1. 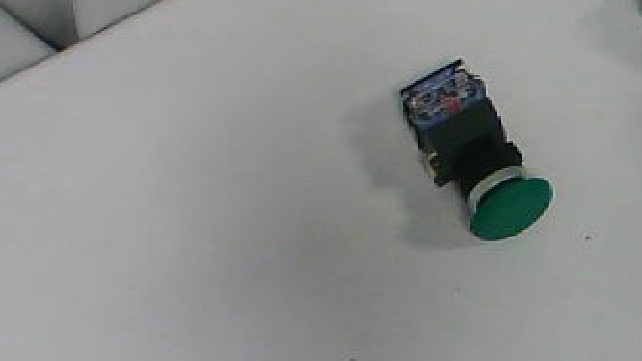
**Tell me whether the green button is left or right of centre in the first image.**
right

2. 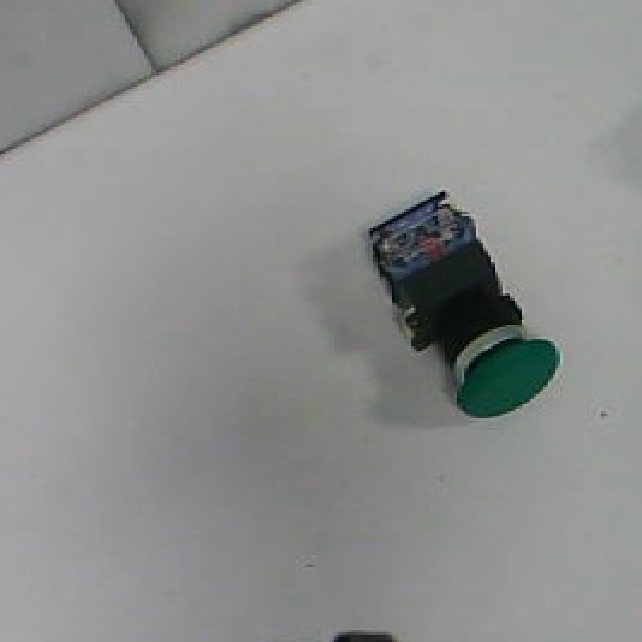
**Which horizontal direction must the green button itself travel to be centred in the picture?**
left

